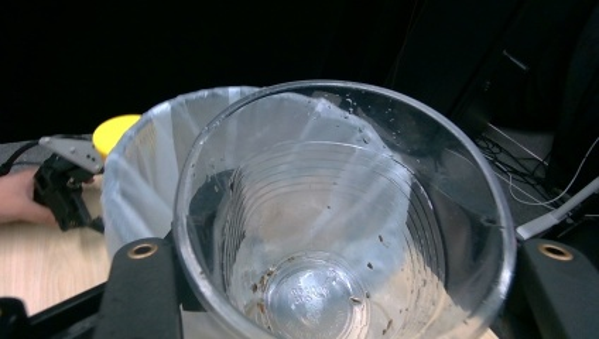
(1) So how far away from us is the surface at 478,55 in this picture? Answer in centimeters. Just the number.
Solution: 145
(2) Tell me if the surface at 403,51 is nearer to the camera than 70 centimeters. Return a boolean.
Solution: False
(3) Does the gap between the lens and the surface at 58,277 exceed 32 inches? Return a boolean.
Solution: False
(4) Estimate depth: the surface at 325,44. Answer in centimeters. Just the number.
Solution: 162
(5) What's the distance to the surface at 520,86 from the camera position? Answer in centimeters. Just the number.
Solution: 192
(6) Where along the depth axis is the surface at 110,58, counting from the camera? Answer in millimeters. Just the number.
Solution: 1044
